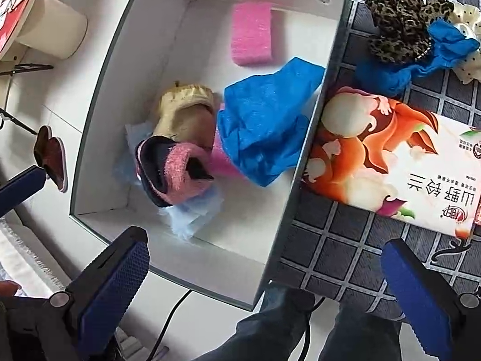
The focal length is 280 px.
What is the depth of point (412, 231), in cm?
24.6
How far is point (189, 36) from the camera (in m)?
0.311
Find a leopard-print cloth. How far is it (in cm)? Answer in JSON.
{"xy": [402, 18], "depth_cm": 22.2}
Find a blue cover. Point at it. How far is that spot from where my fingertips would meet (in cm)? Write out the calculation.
Where the fingertips would meet: at (266, 236), depth ~ 12.9 cm
Blue cover: at (262, 128), depth ~ 22.1 cm
Forward = object depth - fingertip depth = 22.1 - 12.9 = 9.2 cm
Right of the fingertips ~ -0.2 cm
Down from the fingertips ~ -6.0 cm
Total distance = sqrt(forward**2 + right**2 + down**2) = sqrt(9.2**2 + (-0.2)**2 + (-6.0)**2) = 11.0 cm
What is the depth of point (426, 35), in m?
0.221
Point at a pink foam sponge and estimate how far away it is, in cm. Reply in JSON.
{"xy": [252, 18], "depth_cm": 27.5}
